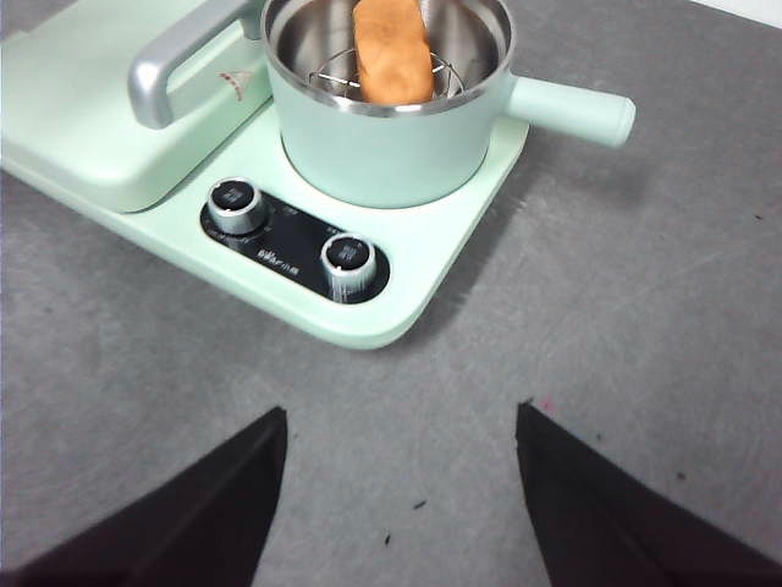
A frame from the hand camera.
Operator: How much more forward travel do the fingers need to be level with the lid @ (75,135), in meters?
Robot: 0.262
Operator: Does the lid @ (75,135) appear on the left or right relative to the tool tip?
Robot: left
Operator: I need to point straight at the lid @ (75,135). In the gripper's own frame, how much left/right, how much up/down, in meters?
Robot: left 0.208, up 0.037
